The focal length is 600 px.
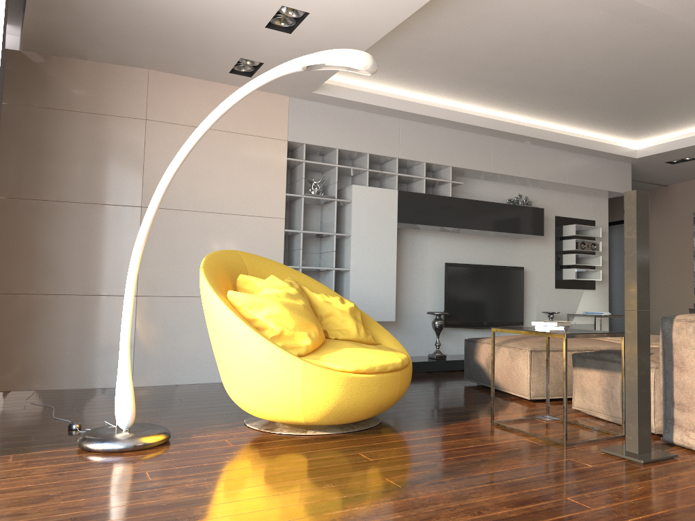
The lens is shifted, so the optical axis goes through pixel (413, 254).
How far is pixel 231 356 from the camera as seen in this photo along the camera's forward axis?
2.90 meters

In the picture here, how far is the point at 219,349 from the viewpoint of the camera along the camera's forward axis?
2.97 m

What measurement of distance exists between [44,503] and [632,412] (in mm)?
2438

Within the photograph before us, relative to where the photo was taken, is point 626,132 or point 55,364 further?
point 626,132

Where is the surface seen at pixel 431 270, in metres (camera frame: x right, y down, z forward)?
(0.20, 0.17, 6.47)

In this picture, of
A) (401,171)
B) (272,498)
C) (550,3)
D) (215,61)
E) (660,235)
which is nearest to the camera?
(272,498)

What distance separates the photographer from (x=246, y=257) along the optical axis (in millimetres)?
3800

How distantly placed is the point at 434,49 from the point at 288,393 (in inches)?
121

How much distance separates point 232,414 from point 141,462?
1.06m

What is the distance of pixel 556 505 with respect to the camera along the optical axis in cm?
213

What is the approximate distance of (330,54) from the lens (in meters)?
2.50

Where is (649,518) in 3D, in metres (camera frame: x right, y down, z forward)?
(0.80, 0.89, 2.02)

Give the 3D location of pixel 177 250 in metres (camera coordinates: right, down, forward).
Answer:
(-1.89, -0.03, 4.79)

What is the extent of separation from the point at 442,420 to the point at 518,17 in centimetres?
276

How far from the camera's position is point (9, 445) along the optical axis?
110 inches

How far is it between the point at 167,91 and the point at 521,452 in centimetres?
389

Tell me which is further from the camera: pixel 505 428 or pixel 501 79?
pixel 501 79

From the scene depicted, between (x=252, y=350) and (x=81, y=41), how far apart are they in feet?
9.55

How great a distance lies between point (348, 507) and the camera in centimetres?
207

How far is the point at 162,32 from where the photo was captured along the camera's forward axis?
4.07 meters

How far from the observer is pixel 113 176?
4607mm

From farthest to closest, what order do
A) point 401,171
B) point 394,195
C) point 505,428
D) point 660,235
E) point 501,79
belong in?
point 660,235, point 401,171, point 394,195, point 501,79, point 505,428

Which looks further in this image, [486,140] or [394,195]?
[486,140]
